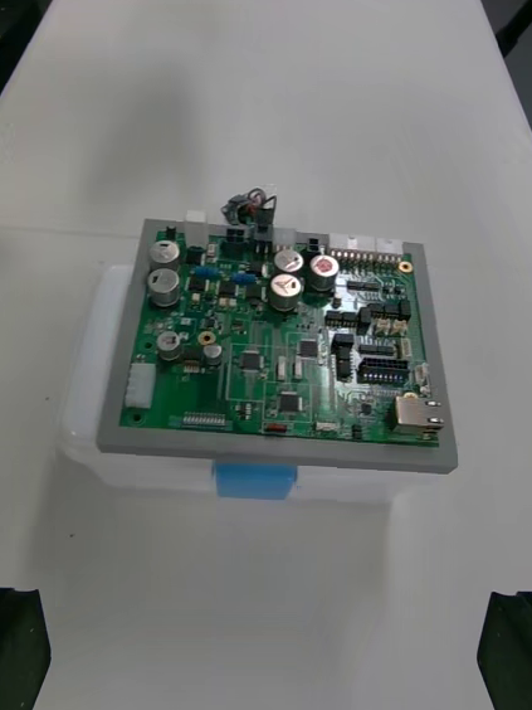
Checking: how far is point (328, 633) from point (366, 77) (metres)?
0.721 m.
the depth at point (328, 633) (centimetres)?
33.7 cm.
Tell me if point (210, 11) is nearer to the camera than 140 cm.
Yes.
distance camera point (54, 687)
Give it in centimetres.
30.8 cm.
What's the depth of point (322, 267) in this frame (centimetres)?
30.2 cm.
